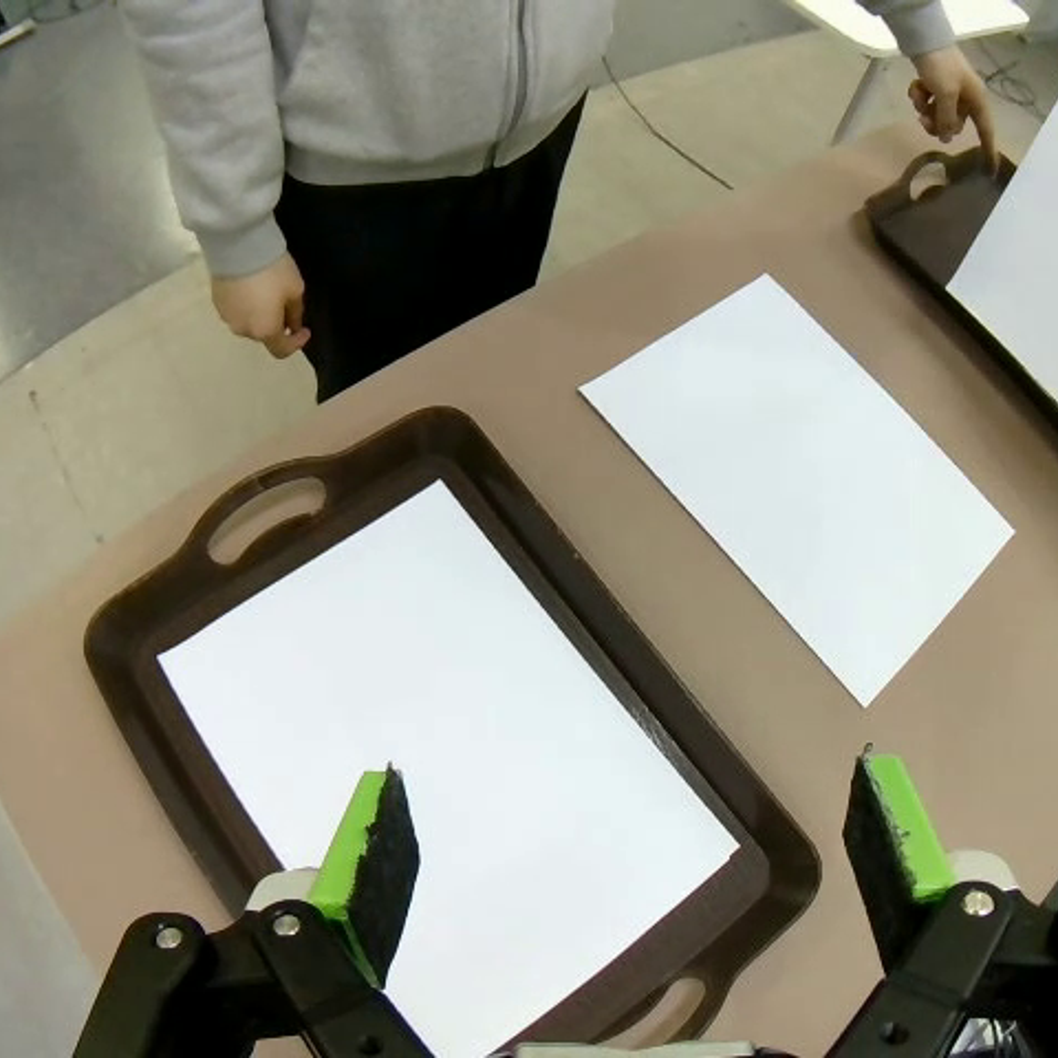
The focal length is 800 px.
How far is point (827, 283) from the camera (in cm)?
65.2
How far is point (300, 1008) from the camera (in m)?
0.077
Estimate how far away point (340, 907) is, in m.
0.099
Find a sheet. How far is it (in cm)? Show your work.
Location: (814, 479)
Edges: (679, 331), (940, 621)
Apparent size = √((940 - 679)² + (621 - 331)²) = 390 px
True size ≈ 29.3 cm
Depth = focal length × true size / apparent size = 800 × 29.3 / 390 = 60.1 cm
